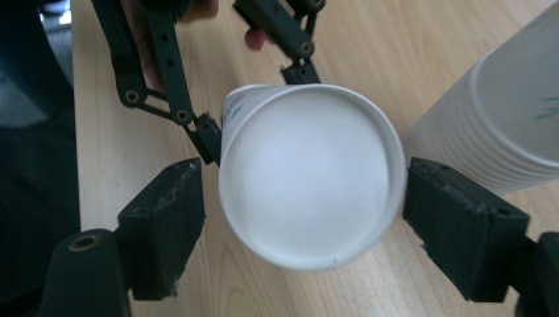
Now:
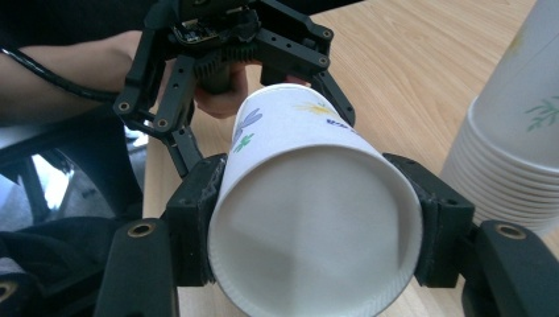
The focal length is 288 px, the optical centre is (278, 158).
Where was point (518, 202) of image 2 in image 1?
[488, 178]
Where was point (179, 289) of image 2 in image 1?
hidden
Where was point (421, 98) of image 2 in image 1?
[409, 25]
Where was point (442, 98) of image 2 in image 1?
[431, 29]
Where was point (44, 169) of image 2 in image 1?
out of view
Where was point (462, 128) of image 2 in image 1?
[456, 90]
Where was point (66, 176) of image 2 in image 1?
out of view
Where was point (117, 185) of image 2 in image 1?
[42, 83]
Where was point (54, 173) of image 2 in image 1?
out of view
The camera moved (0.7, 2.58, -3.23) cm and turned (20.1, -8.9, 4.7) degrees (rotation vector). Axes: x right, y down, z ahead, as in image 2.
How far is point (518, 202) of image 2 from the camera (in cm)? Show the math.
In image 1: (488, 178)
Lens distortion: small
Without the rotation = (488, 178) rotated by (-20.1, 8.9, -4.7) degrees = (596, 274)
Shift in x = 596 - 518 = 78 px
Pixels from centre = 596 - 278 = 318 px
Depth = (focal length * move right - pixels from centre * move ahead) / shift = (288 * 0.7 - 318 * (-3.23)) / 78 = (201.6 - (-1027.14)) / 78 = 1228.74 / 78 = 15.8 cm
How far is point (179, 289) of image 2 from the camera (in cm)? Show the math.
In image 1: hidden, so can't triangulate
Estimated depth ≈ 22.6 cm
